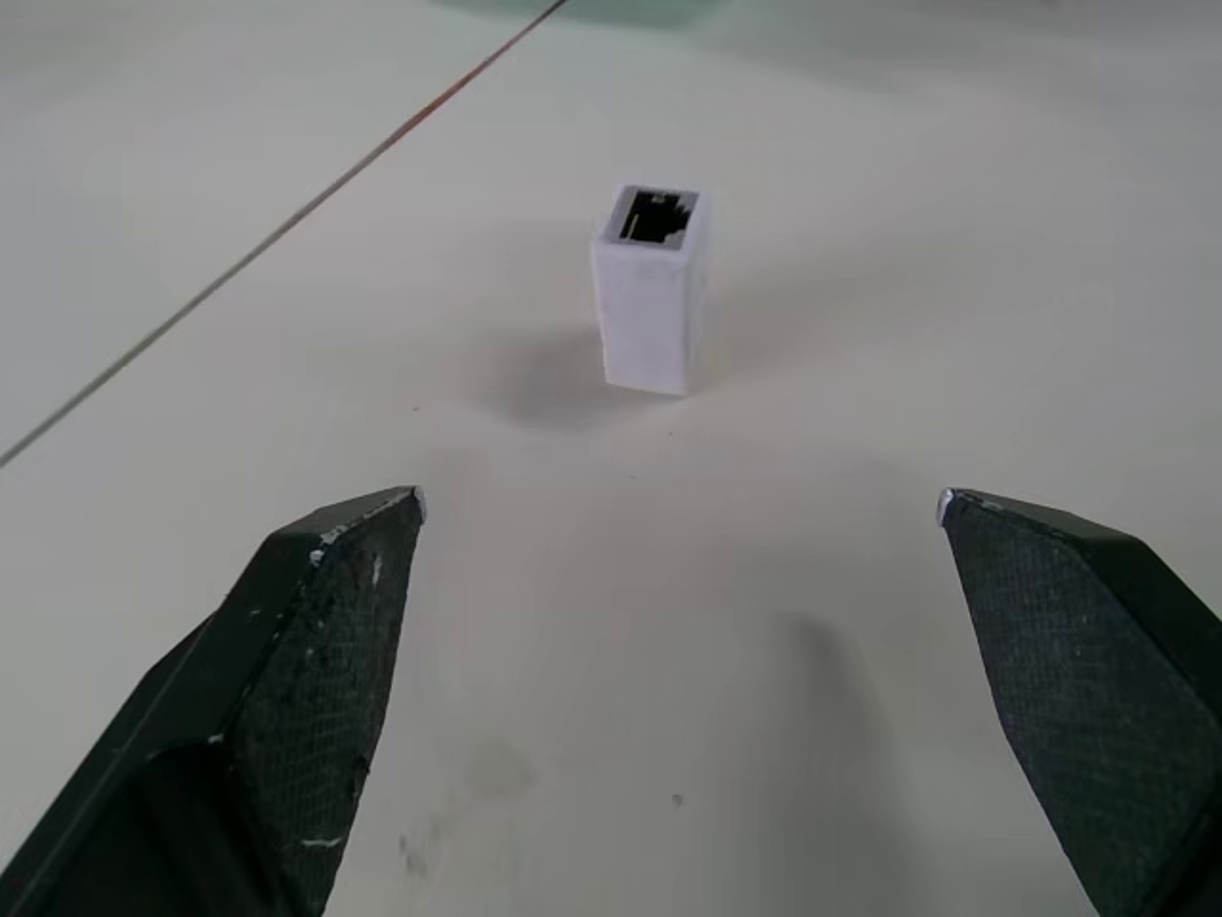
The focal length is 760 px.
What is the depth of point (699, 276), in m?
0.137
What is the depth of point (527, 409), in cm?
14.7
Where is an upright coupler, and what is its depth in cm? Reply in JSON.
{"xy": [650, 287], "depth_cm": 12.5}
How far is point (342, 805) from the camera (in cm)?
7.5
